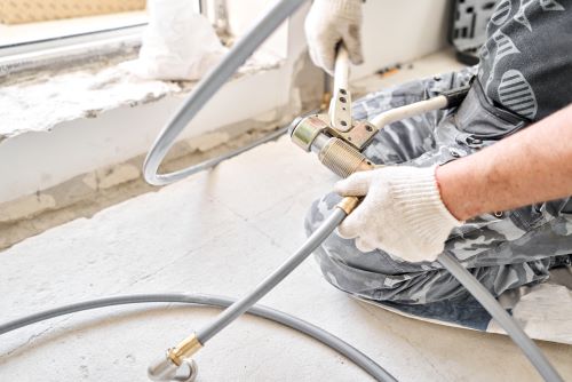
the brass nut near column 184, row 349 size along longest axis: 1.5 in
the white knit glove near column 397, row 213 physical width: 3.6 in
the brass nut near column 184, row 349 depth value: 30.7 in
